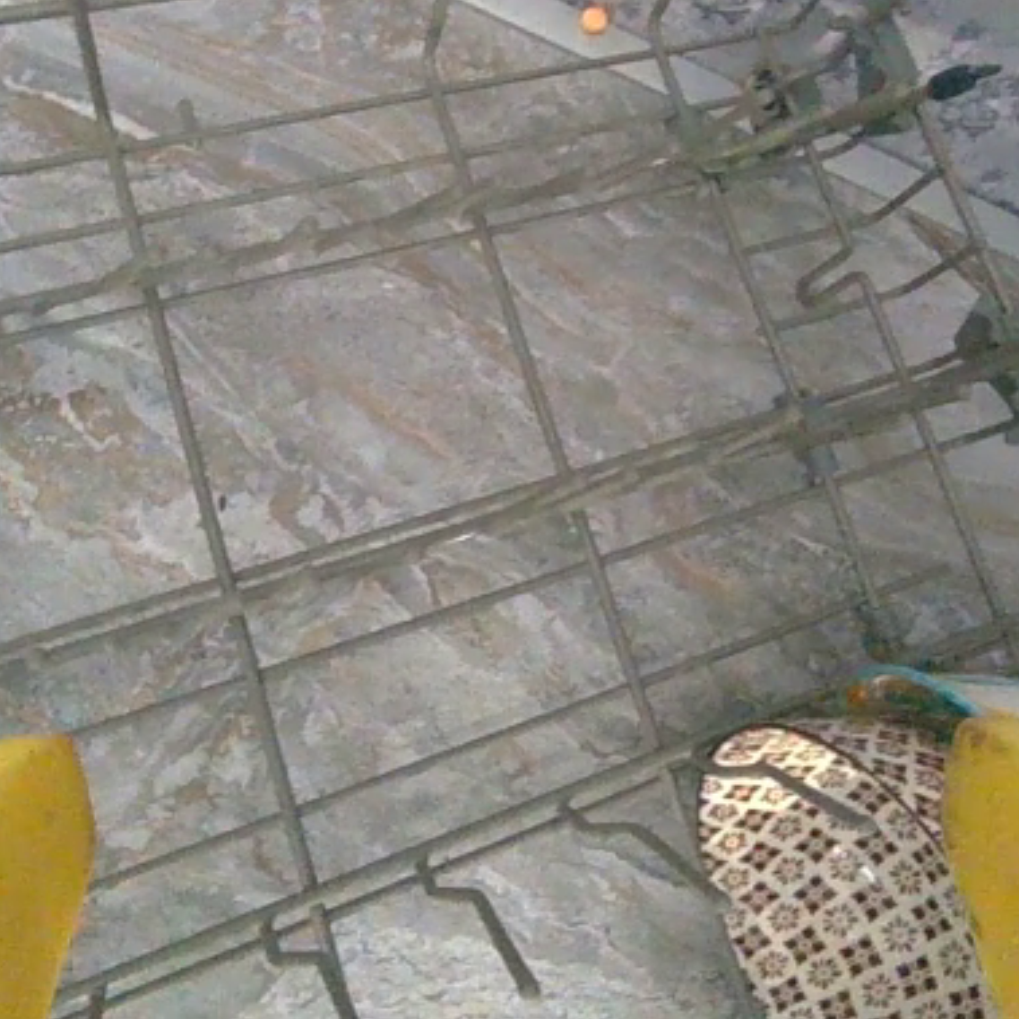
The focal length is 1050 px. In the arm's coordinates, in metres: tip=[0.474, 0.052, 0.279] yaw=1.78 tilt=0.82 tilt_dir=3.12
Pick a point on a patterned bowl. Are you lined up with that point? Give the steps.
Patterned bowl: pixel (845, 923)
Going straight down, the gripper lands at: (320, 769)
Offset right in the image ~ 0.156 m
Offset up in the image ~ -0.045 m
Image right, in the arm's axes = (cos(yaw), sin(yaw)) = (cos(1.78), sin(1.78)) = (-0.208, 0.978)
Image up, in the arm's axes = (-sin(yaw), cos(yaw)) = (-0.978, -0.208)
Move = offset right * image right + offset up * image up = 0.156 * (-0.208, 0.978) + (-0.045) * (-0.978, -0.208) = (0.012, 0.162) m
New position = tip + move = (0.474, 0.052) + (0.012, 0.162) = (0.486, 0.214) m
Length of the move = sqrt(0.012**2 + 0.162**2) = 0.162 m
Lined up (within 0.02 m)? 0.162 >= 0.02, so no
